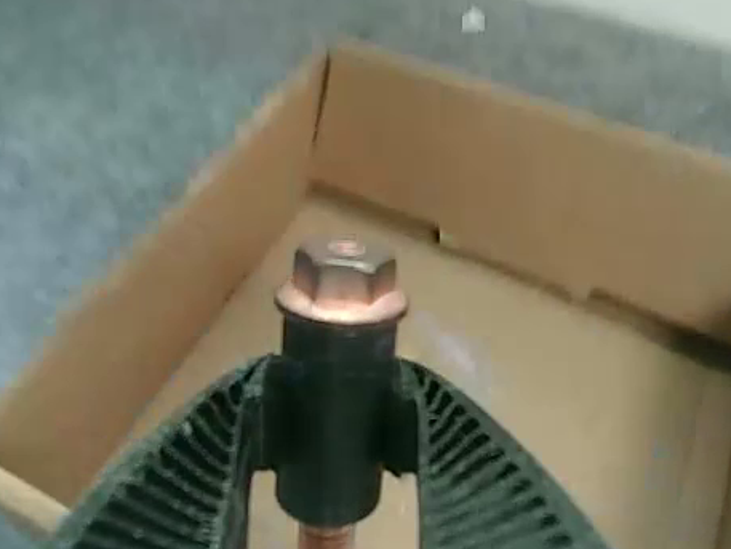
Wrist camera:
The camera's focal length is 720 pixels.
Not the pixel distance, the real one: how far is the cardboard box at (571,204) from the point at (562,207)? Tell me briefly. About 0.003 m apart.
Which one is closer up, the point at (131,204) or the point at (562,207)? Answer in a sentence. The point at (562,207) is closest.
So how much further back is the cardboard box at (571,204) than the point at (336,516), then? Tell me briefly. About 0.093 m.
